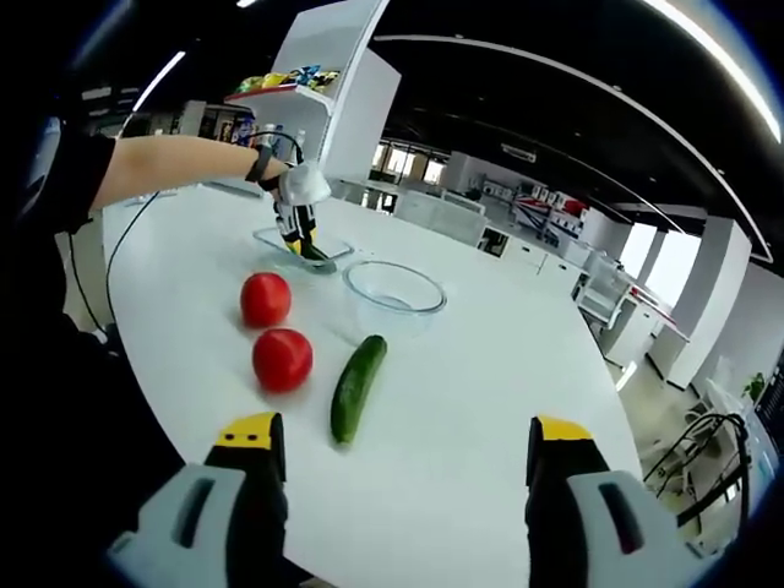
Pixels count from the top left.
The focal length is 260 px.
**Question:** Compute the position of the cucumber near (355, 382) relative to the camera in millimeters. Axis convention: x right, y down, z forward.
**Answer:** (-53, 89, 248)

